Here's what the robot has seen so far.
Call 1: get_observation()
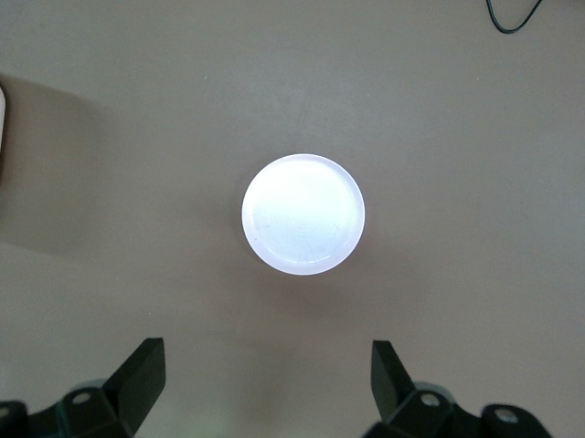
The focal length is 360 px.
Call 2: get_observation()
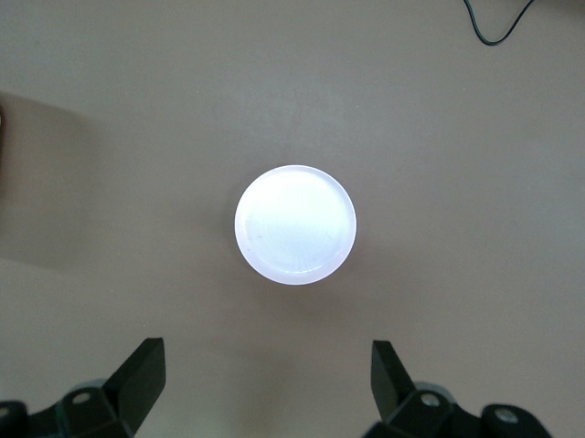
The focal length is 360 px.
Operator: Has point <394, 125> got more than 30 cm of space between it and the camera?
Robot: yes
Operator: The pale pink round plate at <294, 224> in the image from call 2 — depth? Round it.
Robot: ~55 cm
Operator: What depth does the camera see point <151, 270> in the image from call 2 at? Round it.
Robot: ~56 cm
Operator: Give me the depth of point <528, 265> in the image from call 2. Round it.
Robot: ~55 cm
